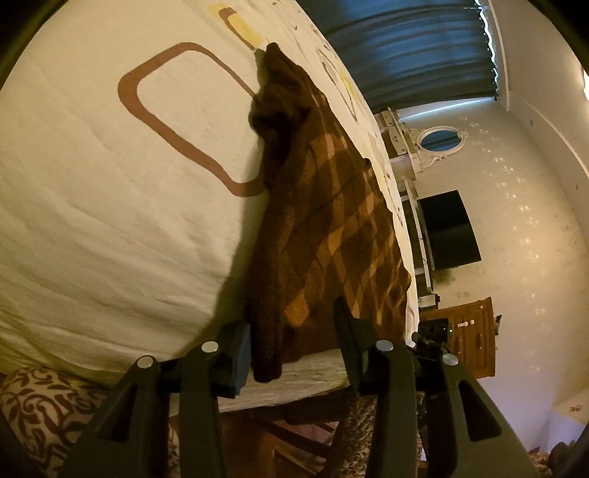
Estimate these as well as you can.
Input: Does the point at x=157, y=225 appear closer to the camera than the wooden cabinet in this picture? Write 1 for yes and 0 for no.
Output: 1
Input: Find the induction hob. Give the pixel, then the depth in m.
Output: This image doesn't seem to have an induction hob in it.
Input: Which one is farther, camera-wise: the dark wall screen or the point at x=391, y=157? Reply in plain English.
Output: From the camera's viewpoint, the farther of the dark wall screen and the point at x=391, y=157 is the point at x=391, y=157.
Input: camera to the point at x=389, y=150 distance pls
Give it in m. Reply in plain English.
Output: Judging by eye, the point at x=389, y=150 is 2.34 m from the camera.
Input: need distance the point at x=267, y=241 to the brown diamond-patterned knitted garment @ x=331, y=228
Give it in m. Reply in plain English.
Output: The direct distance between the point at x=267, y=241 and the brown diamond-patterned knitted garment @ x=331, y=228 works out to 0.08 m.
